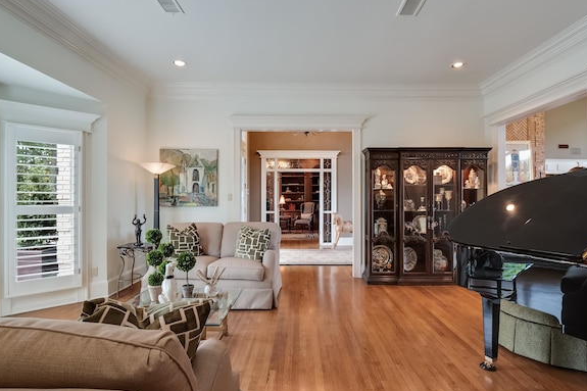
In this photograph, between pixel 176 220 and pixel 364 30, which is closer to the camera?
pixel 364 30

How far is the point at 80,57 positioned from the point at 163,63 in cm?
90

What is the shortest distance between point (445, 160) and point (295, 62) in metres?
2.62

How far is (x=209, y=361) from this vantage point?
1.26m

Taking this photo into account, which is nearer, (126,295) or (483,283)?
(483,283)

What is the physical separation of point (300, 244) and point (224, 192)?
3810 millimetres

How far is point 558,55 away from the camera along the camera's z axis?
11.1 ft

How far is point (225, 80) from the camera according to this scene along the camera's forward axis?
15.4 ft

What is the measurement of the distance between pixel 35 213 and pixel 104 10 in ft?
7.58

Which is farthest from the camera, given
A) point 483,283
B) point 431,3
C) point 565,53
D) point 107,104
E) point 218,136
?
point 218,136

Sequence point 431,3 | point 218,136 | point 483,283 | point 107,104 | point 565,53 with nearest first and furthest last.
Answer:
point 483,283 → point 431,3 → point 565,53 → point 107,104 → point 218,136

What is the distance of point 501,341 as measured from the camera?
8.72 feet

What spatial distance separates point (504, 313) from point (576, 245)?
56.9 inches

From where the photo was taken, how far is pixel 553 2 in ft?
8.69

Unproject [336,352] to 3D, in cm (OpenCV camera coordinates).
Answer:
(37, 134, 261)

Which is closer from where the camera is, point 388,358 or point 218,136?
point 388,358

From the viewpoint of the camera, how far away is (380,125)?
196 inches

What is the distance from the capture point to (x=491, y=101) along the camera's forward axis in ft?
15.3

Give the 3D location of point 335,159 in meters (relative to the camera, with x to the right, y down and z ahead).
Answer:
(1.13, -0.95, 8.20)

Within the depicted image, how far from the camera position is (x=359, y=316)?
3.39 meters

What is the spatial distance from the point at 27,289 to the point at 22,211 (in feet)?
2.83

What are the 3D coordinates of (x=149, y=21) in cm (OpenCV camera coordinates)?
(-141, -171, 314)

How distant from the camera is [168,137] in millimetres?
5000
